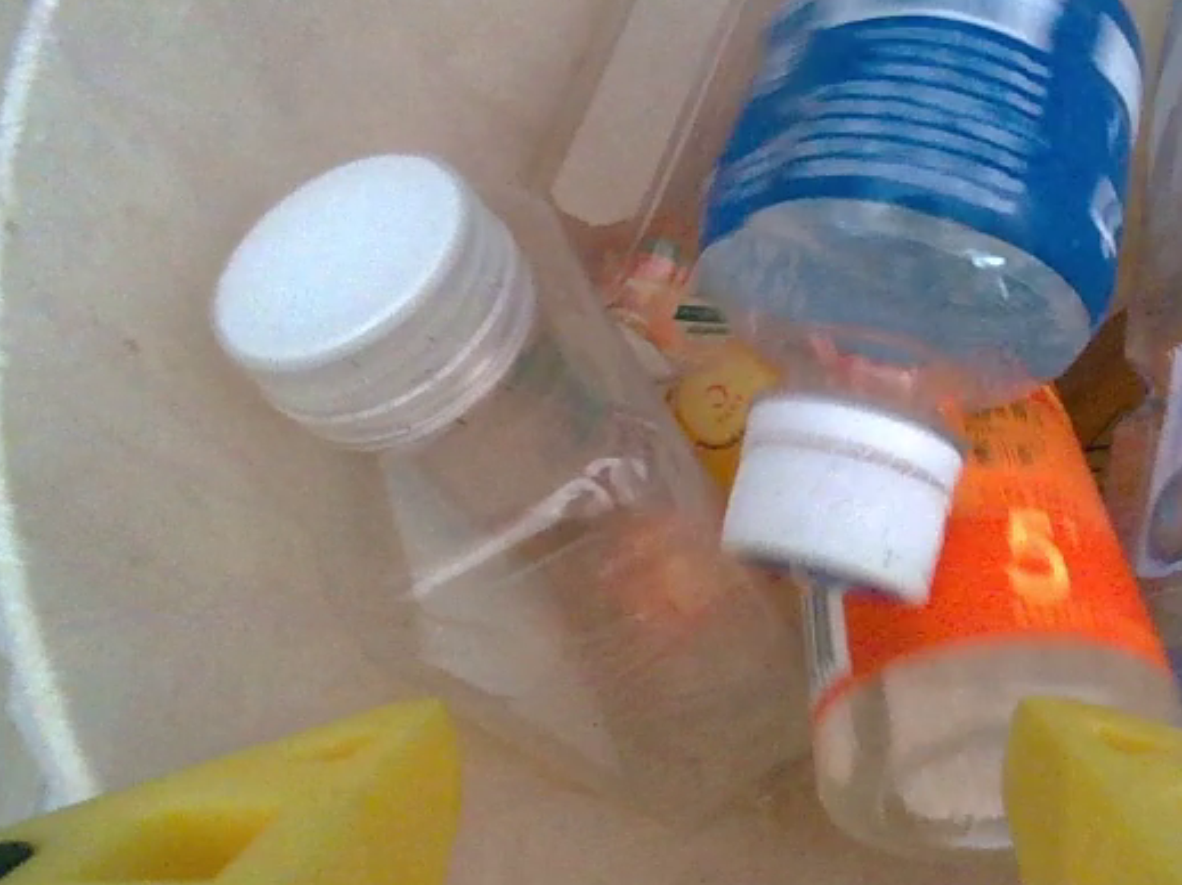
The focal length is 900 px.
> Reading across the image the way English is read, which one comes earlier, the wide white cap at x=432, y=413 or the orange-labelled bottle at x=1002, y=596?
The wide white cap.
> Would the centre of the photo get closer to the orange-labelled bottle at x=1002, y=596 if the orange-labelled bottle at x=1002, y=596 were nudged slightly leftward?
Yes.
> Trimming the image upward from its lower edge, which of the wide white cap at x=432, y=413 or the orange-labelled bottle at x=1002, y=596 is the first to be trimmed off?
The orange-labelled bottle.
